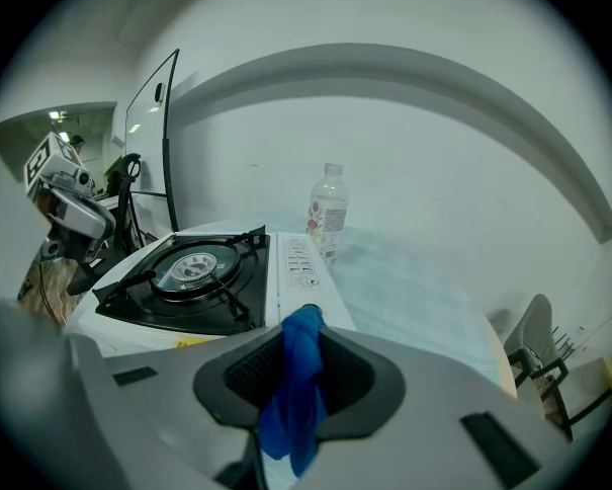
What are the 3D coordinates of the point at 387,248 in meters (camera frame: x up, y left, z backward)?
(-0.012, -0.303, -0.524)

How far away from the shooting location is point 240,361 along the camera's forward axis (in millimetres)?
54

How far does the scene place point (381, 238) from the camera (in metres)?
0.618

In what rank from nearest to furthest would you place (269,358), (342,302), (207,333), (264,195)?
(269,358) → (207,333) → (342,302) → (264,195)

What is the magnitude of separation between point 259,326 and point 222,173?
1.021 m

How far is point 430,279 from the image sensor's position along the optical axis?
1.168ft

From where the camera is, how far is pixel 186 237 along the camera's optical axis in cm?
25.2

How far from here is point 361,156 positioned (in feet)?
1.836

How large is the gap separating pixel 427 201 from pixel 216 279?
736 millimetres

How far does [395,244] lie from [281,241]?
0.569 m

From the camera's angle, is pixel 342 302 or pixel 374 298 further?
pixel 374 298

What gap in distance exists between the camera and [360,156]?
56.1cm

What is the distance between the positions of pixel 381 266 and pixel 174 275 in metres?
0.456

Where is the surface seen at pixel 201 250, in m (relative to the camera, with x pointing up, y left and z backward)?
(-0.009, 0.171, -0.221)

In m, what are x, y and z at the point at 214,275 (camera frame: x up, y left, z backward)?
(-0.040, 0.117, -0.177)

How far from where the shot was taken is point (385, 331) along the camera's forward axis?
213mm

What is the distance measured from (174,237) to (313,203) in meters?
0.295

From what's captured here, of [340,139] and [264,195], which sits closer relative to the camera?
[340,139]

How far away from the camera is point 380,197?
592 mm

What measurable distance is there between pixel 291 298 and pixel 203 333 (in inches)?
3.70

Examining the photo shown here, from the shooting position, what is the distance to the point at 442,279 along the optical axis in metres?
0.358

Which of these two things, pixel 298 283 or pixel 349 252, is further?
pixel 349 252

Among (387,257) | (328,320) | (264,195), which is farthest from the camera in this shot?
(264,195)
